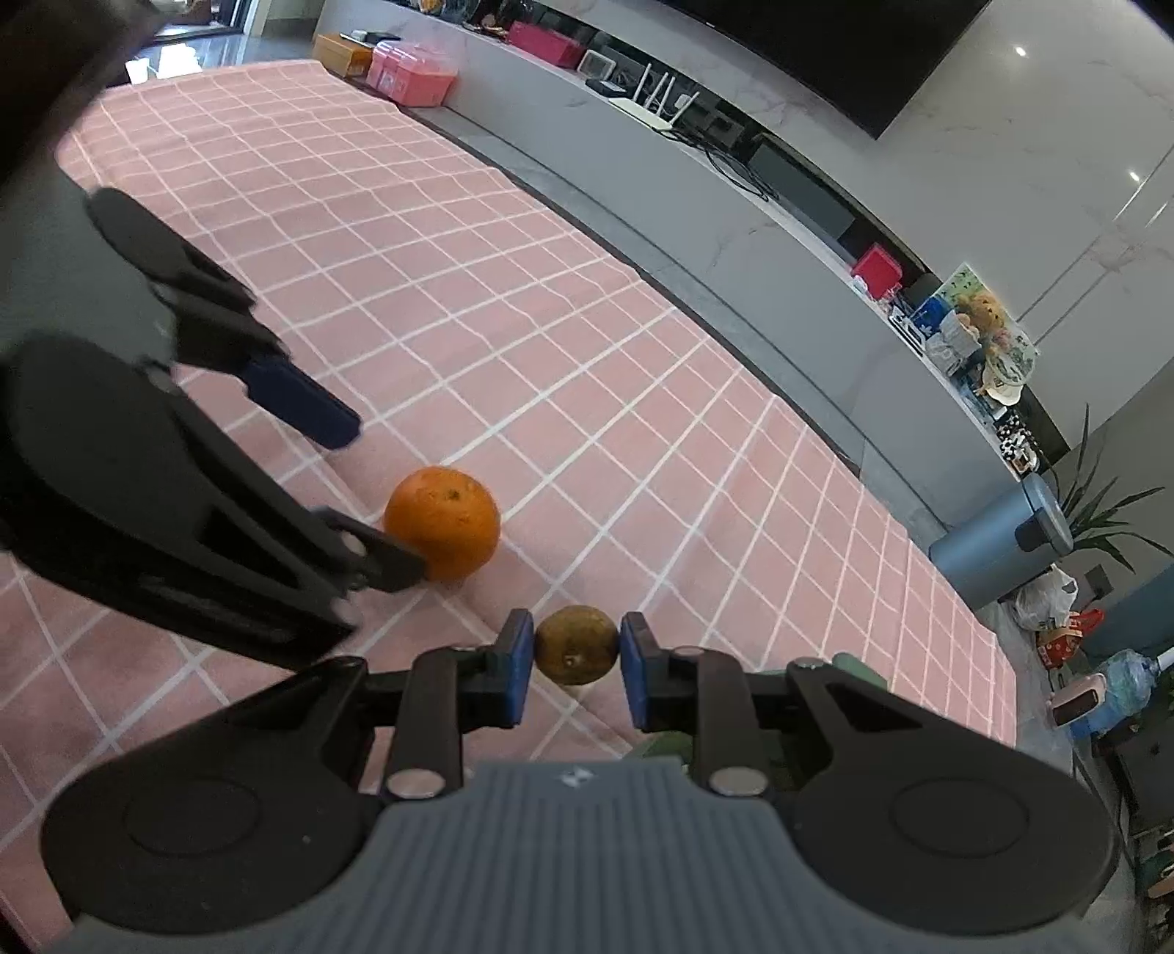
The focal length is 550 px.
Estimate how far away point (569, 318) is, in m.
0.376
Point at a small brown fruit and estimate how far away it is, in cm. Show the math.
Location: (577, 641)
Endpoints: (576, 605), (576, 685)
Size in the image = 685 - 605 = 80 px
Actual size ≈ 2.3 cm
Distance from the camera = focal length · actual size / size in the image = 550 · 2.3 / 80 = 15.8 cm
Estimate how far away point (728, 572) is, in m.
0.307
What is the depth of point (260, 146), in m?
0.341
